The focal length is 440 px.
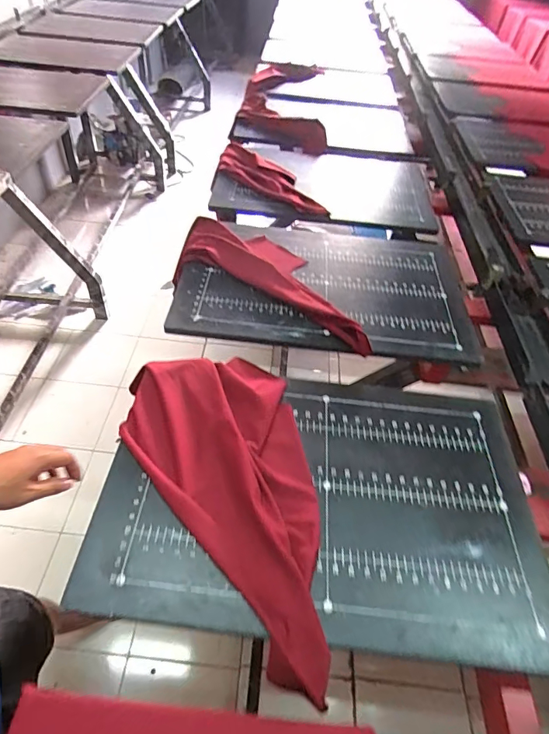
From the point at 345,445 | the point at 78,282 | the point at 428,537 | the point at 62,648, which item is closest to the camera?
the point at 428,537

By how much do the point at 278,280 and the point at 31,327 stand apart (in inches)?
69.27

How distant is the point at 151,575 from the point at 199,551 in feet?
0.21

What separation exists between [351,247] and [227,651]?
1.16 meters

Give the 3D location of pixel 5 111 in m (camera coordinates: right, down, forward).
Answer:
(-0.998, -0.943, 1.618)

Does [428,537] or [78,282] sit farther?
[78,282]

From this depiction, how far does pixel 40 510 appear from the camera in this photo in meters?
1.47

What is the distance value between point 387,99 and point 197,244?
1.76 metres

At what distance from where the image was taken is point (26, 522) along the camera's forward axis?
57.35 inches

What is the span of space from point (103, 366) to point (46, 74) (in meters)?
1.43

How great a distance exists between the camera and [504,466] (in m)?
0.70

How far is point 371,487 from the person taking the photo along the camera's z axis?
639 mm

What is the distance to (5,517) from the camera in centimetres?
145.6

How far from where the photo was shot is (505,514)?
0.64 metres

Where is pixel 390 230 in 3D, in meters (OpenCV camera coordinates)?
(0.317, -0.371, 1.226)

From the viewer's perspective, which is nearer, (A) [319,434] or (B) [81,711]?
(B) [81,711]

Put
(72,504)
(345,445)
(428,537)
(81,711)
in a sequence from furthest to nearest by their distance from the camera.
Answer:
(72,504), (345,445), (428,537), (81,711)

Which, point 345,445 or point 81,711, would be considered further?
point 345,445

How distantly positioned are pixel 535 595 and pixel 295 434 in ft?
1.20

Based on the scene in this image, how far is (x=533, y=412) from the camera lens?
77.9cm

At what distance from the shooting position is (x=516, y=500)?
66.1 cm

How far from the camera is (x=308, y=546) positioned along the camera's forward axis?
548 millimetres

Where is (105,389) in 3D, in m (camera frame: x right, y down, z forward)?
(-0.741, 0.101, 1.901)
